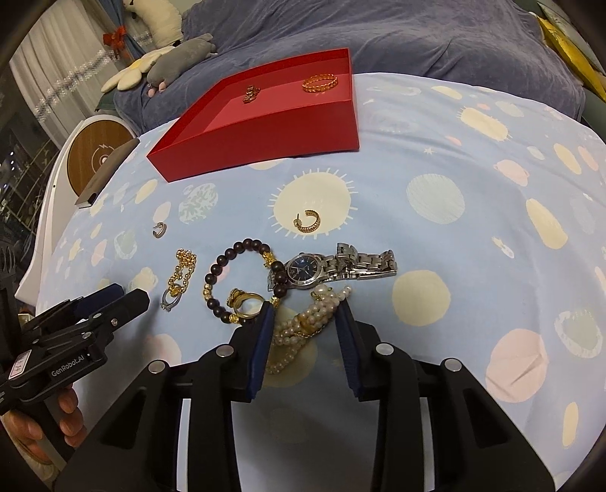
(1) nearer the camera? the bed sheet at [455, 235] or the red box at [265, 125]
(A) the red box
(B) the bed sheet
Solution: (B) the bed sheet
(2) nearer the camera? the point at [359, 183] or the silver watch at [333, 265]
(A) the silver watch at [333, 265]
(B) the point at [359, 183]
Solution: (A) the silver watch at [333, 265]
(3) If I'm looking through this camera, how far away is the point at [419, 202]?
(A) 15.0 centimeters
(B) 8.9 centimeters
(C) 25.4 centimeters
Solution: (A) 15.0 centimeters
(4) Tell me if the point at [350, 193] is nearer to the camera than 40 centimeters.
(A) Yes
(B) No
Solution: (A) Yes
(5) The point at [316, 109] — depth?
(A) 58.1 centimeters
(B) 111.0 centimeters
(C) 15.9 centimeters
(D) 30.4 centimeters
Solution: (C) 15.9 centimeters
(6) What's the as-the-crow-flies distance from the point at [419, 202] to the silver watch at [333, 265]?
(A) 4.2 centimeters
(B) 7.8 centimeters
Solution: (B) 7.8 centimeters
